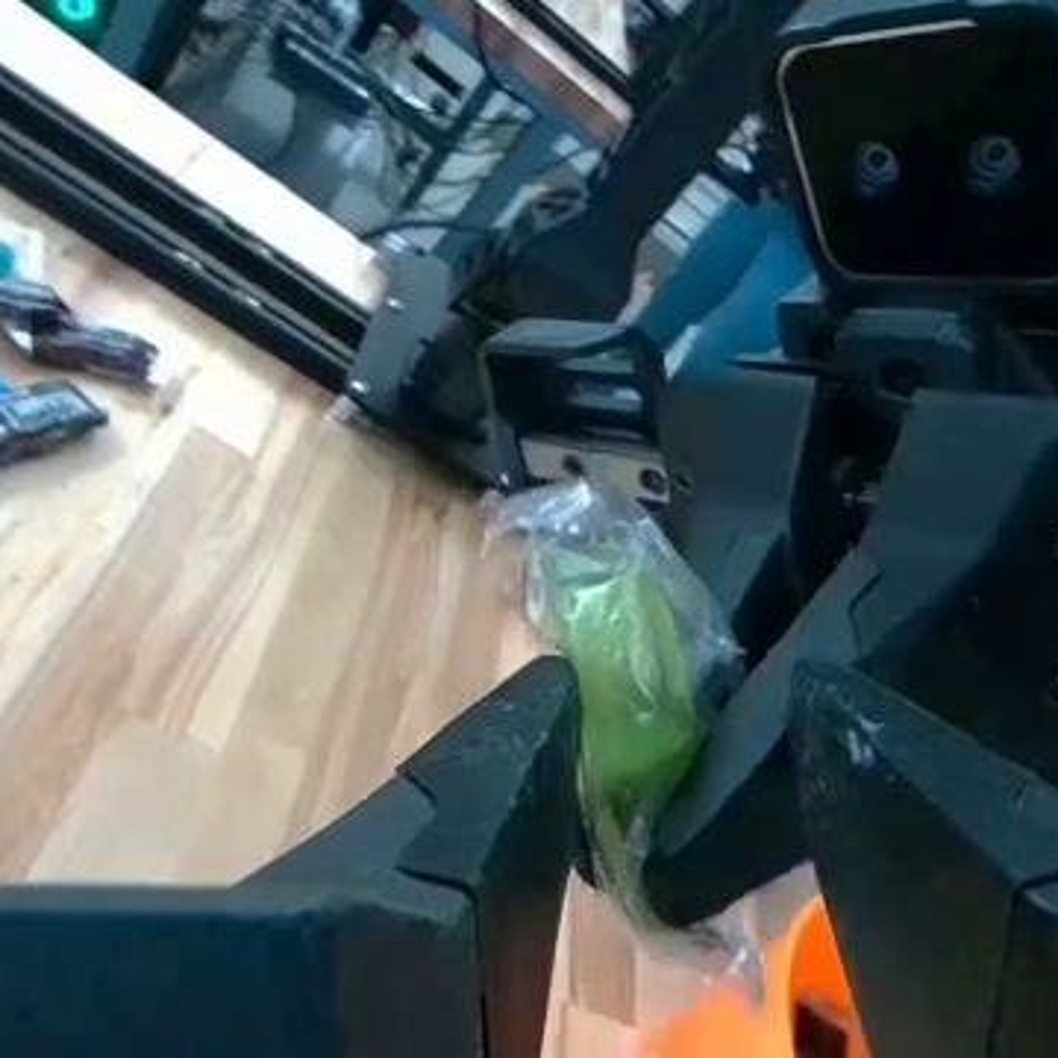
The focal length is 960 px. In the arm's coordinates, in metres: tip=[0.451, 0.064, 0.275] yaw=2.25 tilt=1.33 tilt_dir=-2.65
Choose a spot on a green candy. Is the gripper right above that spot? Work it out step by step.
Green candy: at (633, 683)
Going straight down, the gripper lands at: (663, 730)
Offset right in the picture ≈ -0.005 m
Offset up in the picture ≈ 0.003 m
Picture right, in the arm's axes = (cos(yaw), sin(yaw)) = (cos(2.25), sin(2.25)) = (-0.628, 0.778)
Picture up, in the arm's axes = (-sin(yaw), cos(yaw)) = (-0.778, -0.628)
Move = offset right * picture right + offset up * picture up = -0.005 * (-0.628, 0.778) + 0.003 * (-0.778, -0.628) = (0.001, -0.006) m
Goal = tip + move = (0.451, 0.064) + (0.001, -0.006) = (0.452, 0.058) m
Length of the move = sqrt(0.001^2 + (-0.006)^2) = 0.006 m
Lined up (within 0.02 m)? 0.006 < 0.02, so yes
